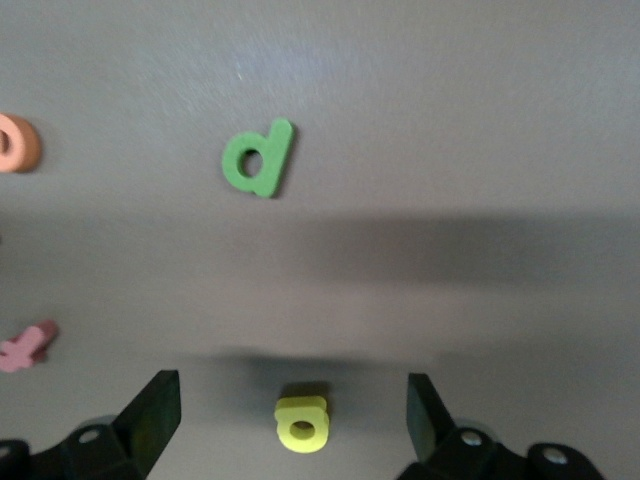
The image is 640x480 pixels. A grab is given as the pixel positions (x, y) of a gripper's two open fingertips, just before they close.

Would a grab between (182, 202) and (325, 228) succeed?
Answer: No

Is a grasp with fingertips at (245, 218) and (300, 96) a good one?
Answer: Yes

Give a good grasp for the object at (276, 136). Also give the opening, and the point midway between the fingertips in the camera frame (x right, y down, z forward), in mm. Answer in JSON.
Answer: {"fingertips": [[206, 137], [313, 171]], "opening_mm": 47, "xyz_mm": [-26, -37, 162]}

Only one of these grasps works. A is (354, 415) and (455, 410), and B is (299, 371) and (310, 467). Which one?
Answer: B

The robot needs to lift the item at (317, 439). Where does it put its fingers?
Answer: [[257, 421], [353, 420]]

